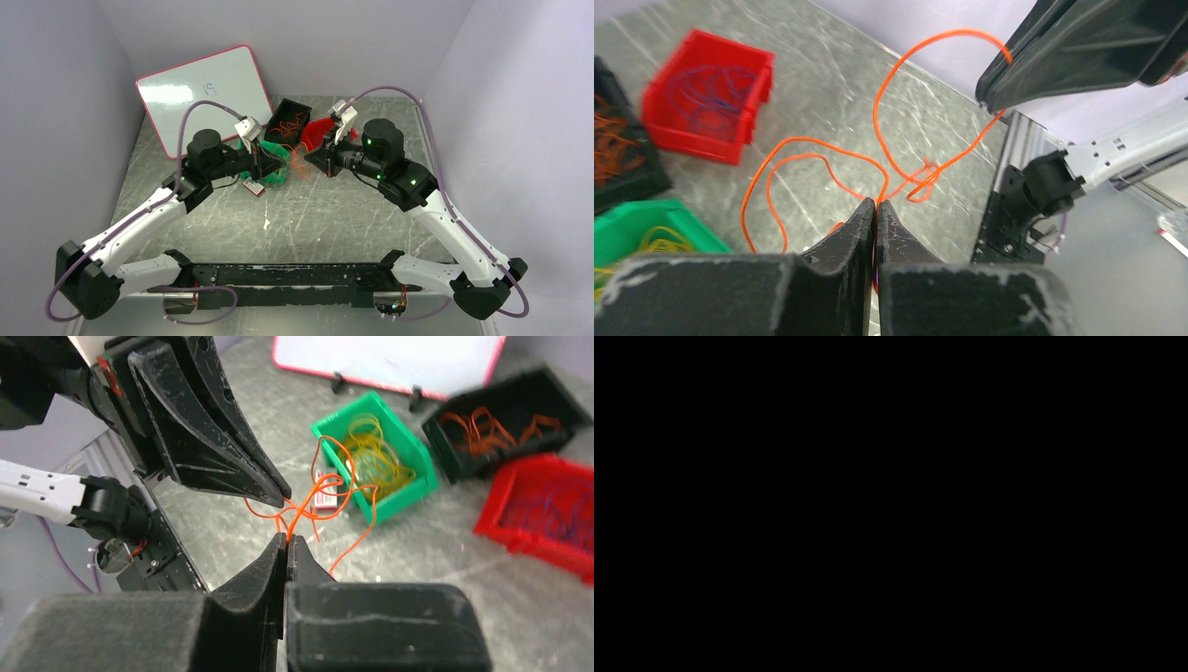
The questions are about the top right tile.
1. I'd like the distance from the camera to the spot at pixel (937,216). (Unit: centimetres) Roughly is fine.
approx. 50 centimetres
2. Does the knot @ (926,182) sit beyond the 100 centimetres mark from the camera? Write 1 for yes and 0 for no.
0
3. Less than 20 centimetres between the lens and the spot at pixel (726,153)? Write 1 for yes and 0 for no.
0
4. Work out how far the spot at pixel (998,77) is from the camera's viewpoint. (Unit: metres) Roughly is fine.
approx. 0.13 metres
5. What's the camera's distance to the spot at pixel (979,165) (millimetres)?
approx. 601 millimetres
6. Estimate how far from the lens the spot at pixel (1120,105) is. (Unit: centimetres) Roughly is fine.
approx. 63 centimetres
